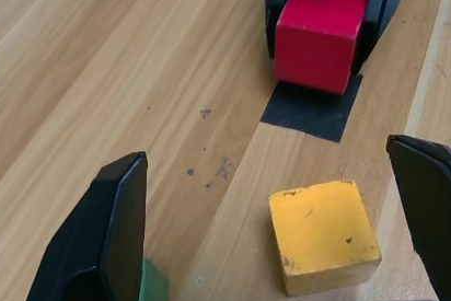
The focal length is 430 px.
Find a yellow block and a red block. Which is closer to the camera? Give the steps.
Yellow block: pixel (326, 240), depth: about 19.1 cm
Red block: pixel (319, 24), depth: about 22.1 cm
Depths: 19.1 < 22.1
Answer: yellow block
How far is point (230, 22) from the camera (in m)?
0.314
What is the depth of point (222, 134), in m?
0.273
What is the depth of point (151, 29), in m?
0.323
